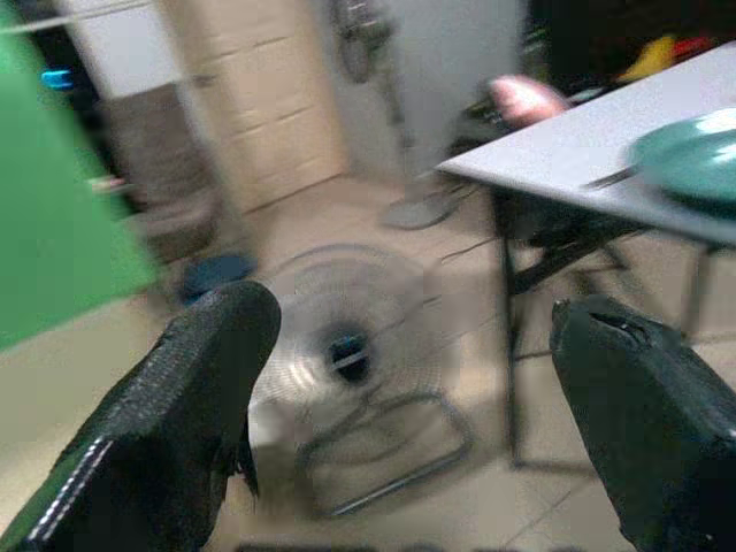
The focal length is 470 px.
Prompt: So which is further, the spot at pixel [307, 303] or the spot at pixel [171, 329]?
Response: spot at pixel [307, 303]

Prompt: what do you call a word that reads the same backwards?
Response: a palindrome

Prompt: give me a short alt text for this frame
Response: Motion-blurred gripper view of an indoor room with a fan on the floor beside a table.

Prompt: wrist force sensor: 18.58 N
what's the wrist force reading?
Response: The wrist force sensor reads 18.58 N.

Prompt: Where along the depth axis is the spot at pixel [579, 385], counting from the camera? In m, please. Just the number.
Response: 0.09

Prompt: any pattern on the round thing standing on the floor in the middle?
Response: It has fine concentric rings, like a wire fan grille.

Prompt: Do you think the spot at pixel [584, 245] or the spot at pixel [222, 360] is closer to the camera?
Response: spot at pixel [222, 360]

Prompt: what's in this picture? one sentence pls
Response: A blurry, tilted view of a tiled room with a floor fan in the middle, a white-topped table on the right, and two dark gripper fingers in the foreground.

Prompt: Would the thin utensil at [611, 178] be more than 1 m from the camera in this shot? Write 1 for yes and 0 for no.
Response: 0

